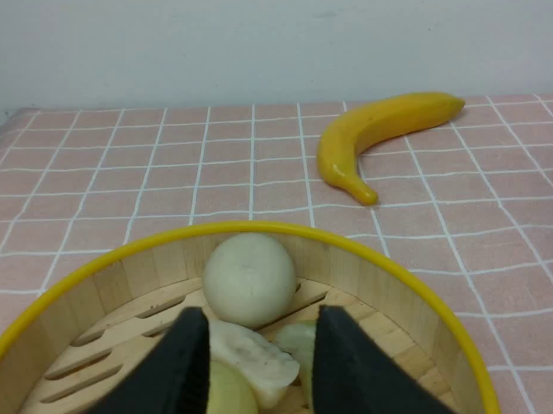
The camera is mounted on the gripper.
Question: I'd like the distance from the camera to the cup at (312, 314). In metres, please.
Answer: Not visible.

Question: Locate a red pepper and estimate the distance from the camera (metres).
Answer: No red pepper in view.

